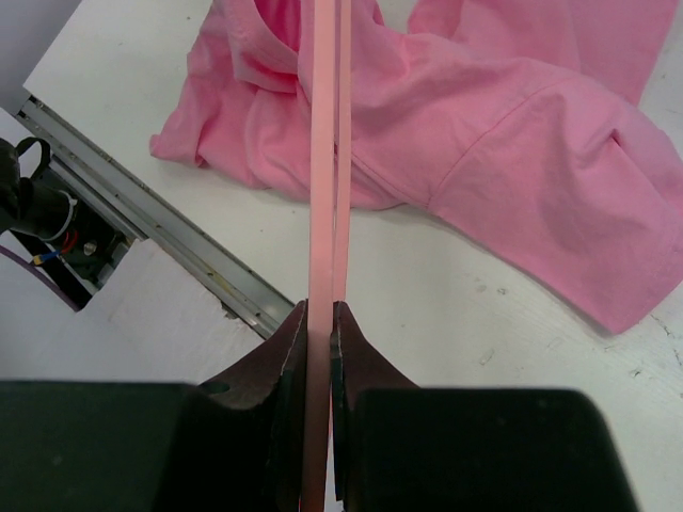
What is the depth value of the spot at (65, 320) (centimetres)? 49.0
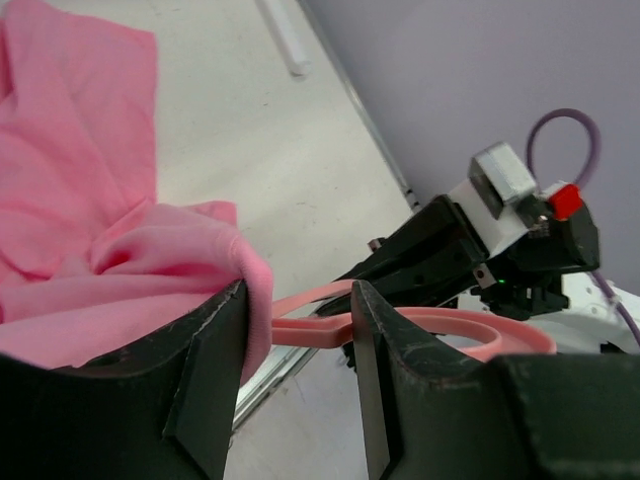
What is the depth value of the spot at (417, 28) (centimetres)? 67.7
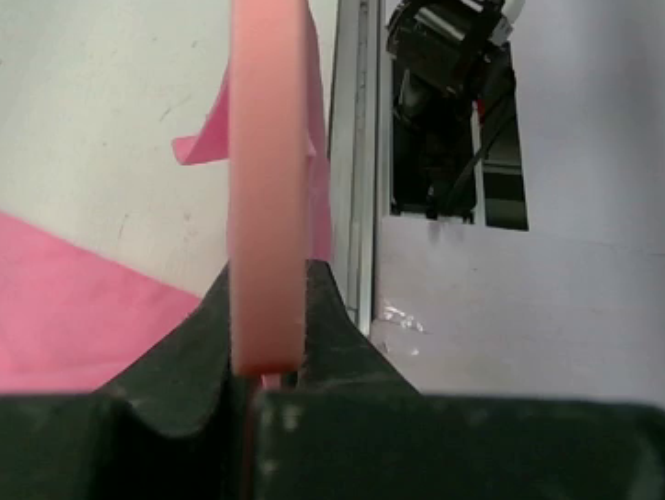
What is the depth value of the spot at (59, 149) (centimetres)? 59.1
